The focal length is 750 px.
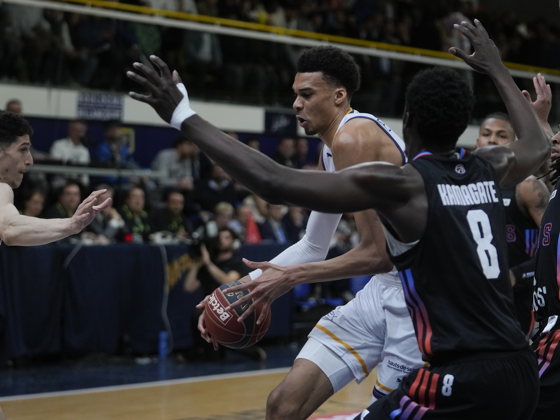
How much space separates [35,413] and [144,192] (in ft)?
13.0

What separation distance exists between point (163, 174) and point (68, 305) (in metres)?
3.03

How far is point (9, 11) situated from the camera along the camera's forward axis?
9.85m

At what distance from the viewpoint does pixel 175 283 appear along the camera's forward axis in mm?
9399

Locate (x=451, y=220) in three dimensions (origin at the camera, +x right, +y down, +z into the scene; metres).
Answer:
(0.60, 0.04, 2.60)

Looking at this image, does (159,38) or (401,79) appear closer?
(159,38)

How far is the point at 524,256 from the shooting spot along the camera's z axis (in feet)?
17.5

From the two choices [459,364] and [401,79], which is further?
[401,79]

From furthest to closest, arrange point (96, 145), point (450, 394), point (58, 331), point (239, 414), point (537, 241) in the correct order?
point (96, 145)
point (58, 331)
point (239, 414)
point (537, 241)
point (450, 394)

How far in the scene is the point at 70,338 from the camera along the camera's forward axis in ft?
28.3

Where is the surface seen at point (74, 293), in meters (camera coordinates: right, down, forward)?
(-2.36, 0.95, 8.62)

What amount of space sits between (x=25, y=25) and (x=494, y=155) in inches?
331

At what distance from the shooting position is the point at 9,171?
4326mm

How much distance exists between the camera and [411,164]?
8.75 ft

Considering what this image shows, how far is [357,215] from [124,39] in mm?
8007

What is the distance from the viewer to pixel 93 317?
875 centimetres

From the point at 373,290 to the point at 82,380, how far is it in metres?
4.89

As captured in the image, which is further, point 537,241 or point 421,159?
point 537,241

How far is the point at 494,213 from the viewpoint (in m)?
2.72

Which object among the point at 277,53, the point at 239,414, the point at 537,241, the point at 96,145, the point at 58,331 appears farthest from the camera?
the point at 277,53

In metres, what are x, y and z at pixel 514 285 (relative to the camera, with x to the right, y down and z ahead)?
(1.62, 0.52, 5.17)

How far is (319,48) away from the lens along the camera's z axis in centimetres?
434

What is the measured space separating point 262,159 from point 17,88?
8.33m
